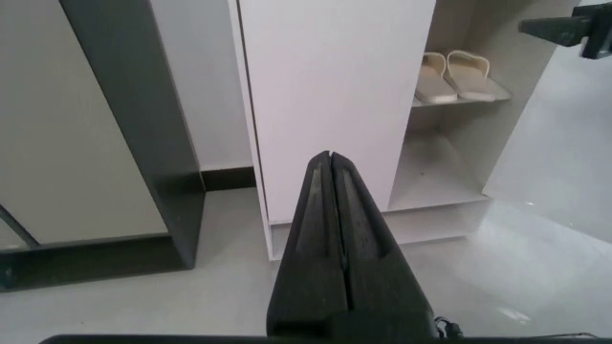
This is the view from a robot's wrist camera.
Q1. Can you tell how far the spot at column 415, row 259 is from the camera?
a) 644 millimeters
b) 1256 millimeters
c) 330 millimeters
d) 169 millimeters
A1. a

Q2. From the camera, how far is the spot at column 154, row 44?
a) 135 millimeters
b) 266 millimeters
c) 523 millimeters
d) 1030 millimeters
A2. c

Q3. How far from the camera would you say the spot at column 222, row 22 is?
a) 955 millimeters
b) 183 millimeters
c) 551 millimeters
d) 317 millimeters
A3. c

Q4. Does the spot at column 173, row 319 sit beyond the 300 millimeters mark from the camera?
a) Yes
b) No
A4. a

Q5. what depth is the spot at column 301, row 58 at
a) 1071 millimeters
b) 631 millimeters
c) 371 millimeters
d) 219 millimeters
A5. c

